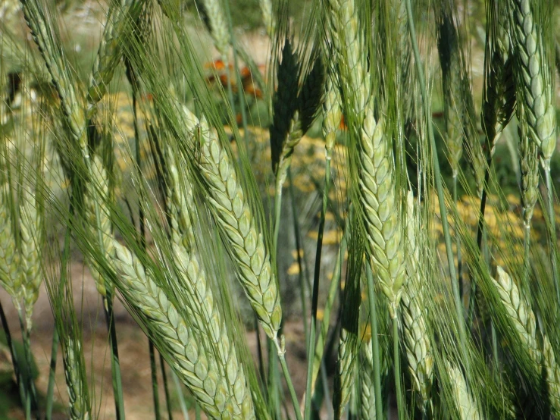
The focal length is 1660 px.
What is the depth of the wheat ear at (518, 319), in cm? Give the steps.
Edges: (496, 267), (541, 357)
Actual size ≈ 3.7 cm
Size in the image = √((541 − 496)² + (357 − 267)²) = 101 px
Depth = focal length × actual size / size in the image = 1660 × 3.7 / 101 = 60.8 cm
